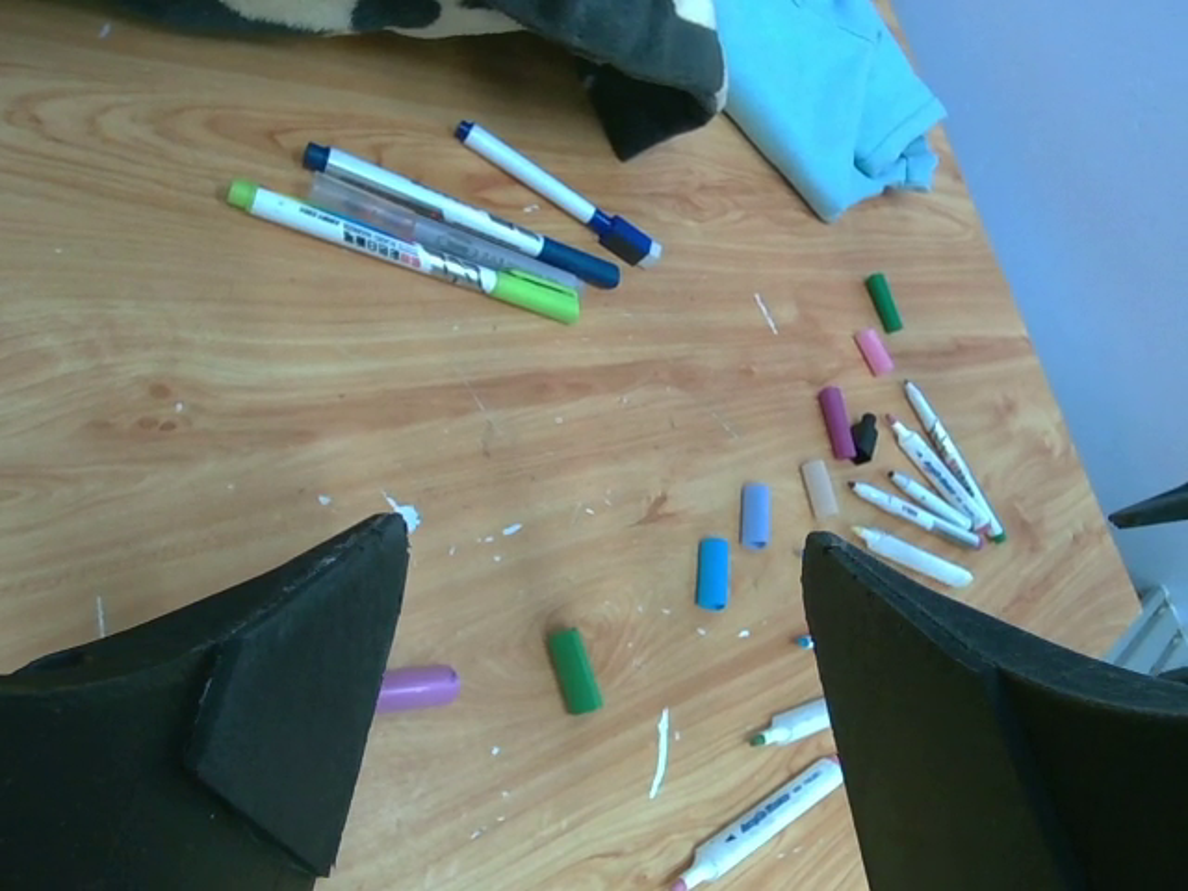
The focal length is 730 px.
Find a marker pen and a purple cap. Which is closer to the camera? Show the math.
Marker pen: pixel (320, 158), depth: about 26.6 cm
Purple cap: pixel (830, 398), depth: about 41.8 cm
Depths: 26.6 < 41.8
Closer: marker pen
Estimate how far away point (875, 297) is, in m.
0.50
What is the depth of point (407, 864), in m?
0.22
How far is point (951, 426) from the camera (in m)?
0.51
